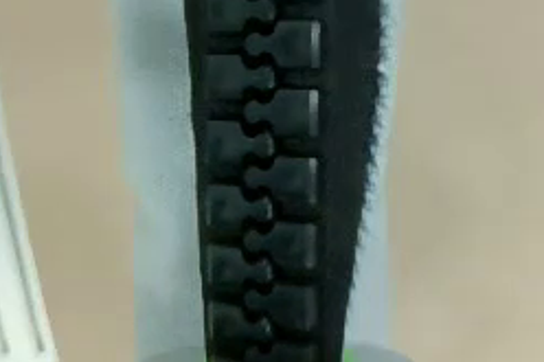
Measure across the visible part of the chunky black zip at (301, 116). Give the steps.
Real size ~ 2.1 cm
Endpoints: (193, 122), (373, 113)
Size in pixels = sqrt((373 - 193)**2 + (122 - 113)**2) = 180 px
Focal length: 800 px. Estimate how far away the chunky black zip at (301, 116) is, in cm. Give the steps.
Distance from the camera = focal length * real size / size in pixels = 800 * 2.1 / 180 = 9.3 cm
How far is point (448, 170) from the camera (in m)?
0.415
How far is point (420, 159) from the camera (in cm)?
41.3
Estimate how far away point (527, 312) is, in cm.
43.6
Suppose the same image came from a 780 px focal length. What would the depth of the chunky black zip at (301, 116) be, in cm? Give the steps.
Distance from the camera = focal length * real size / size in pixels = 780 * 2.1 / 180 = 9.1 cm
